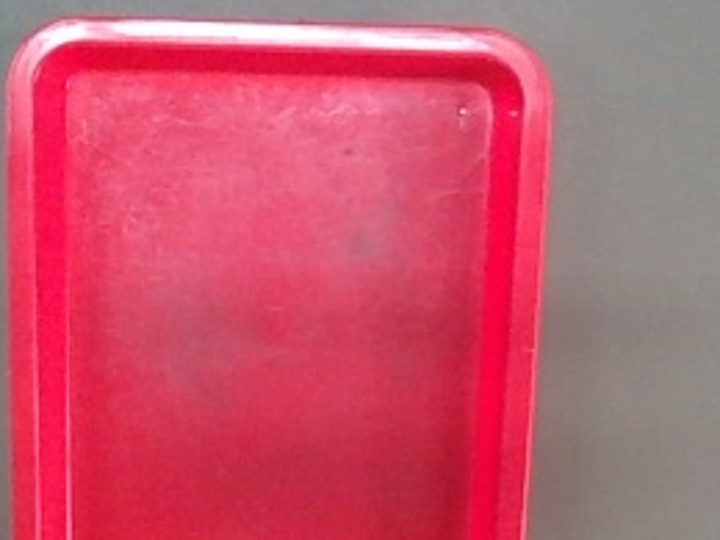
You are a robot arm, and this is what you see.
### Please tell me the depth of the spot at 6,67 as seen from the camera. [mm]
539 mm

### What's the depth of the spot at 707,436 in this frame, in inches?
22.9 in

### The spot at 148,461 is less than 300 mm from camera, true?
no

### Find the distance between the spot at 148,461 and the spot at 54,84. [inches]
8.0 in

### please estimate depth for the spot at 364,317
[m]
0.563 m

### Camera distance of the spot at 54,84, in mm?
528 mm

